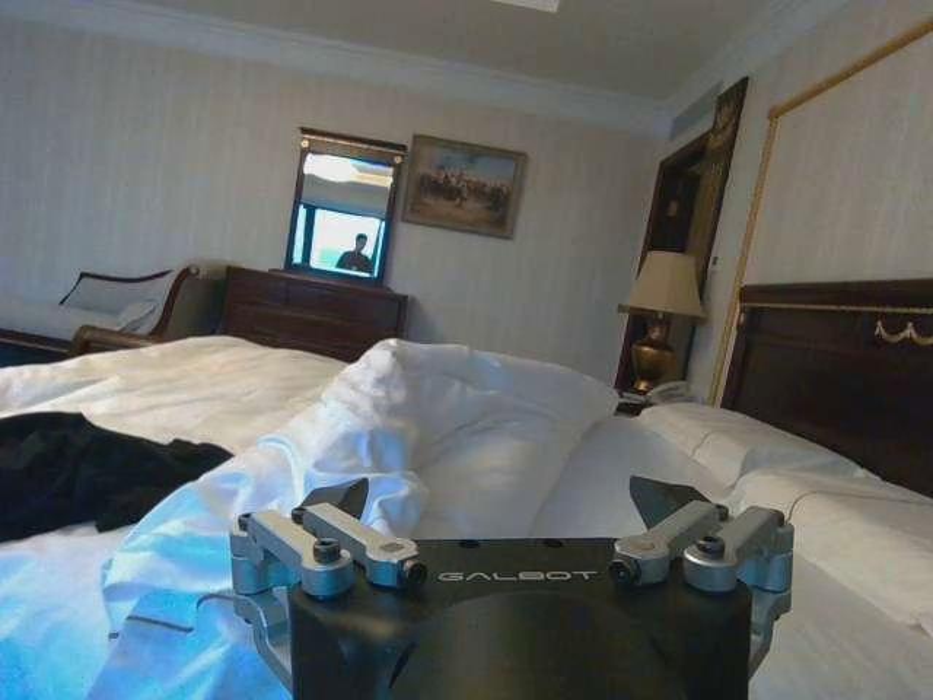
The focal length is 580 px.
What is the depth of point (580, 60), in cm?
355.9
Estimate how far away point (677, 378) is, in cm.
304.1
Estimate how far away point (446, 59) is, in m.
3.873
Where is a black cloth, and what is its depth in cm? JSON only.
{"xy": [69, 473], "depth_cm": 69.1}
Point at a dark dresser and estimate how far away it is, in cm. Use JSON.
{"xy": [280, 309], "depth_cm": 365.9}
